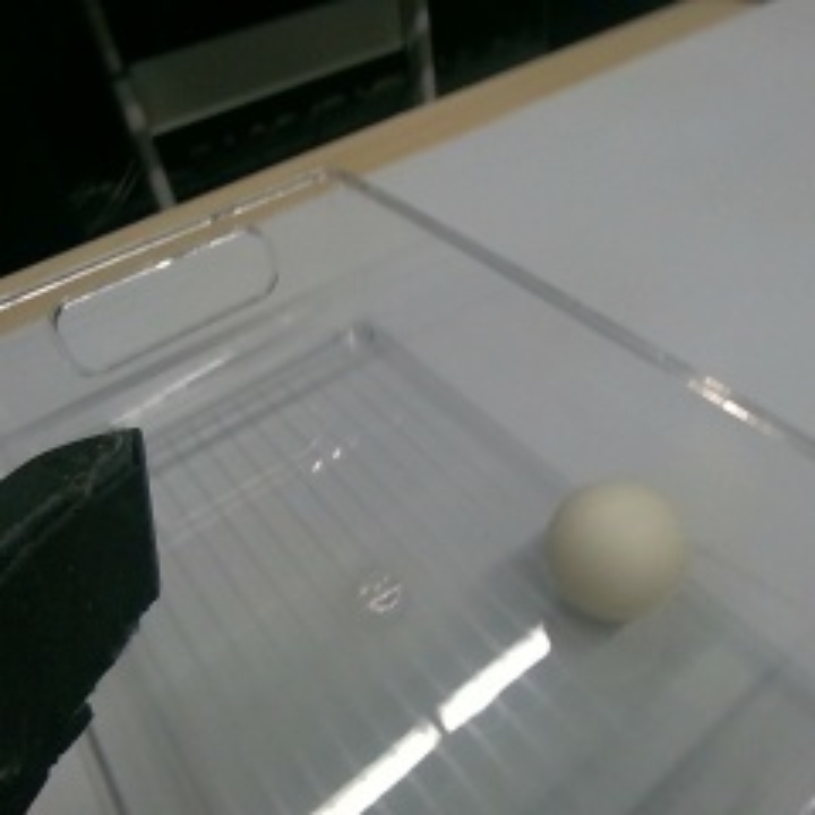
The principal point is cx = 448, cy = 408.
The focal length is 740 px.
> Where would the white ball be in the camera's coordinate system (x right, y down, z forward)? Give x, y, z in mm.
(48, 35, 212)
